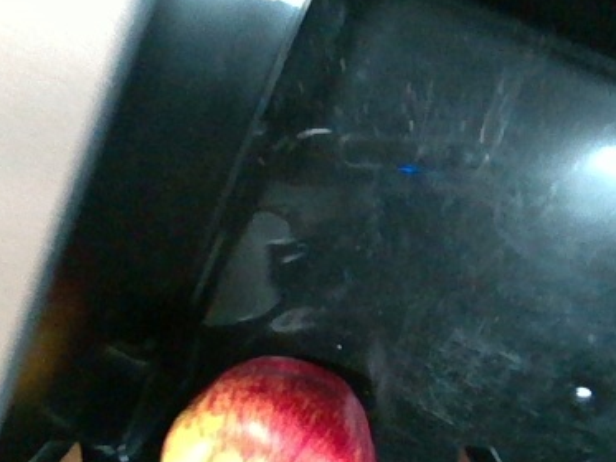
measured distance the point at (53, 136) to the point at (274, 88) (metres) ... 0.093
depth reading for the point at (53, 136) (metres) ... 0.255
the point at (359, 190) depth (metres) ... 0.232
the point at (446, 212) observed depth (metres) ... 0.228
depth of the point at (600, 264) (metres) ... 0.221
